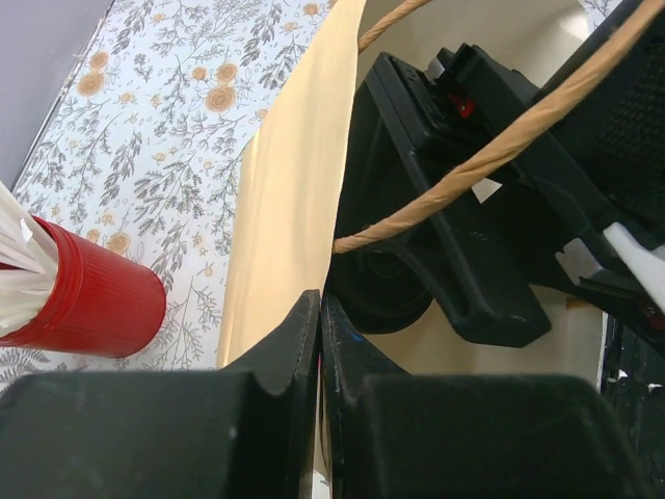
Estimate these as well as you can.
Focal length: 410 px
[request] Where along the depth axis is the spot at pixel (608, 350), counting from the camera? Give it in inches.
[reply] 14.5
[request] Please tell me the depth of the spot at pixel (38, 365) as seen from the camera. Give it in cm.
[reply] 44.9
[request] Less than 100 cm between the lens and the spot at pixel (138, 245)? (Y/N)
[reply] Y.
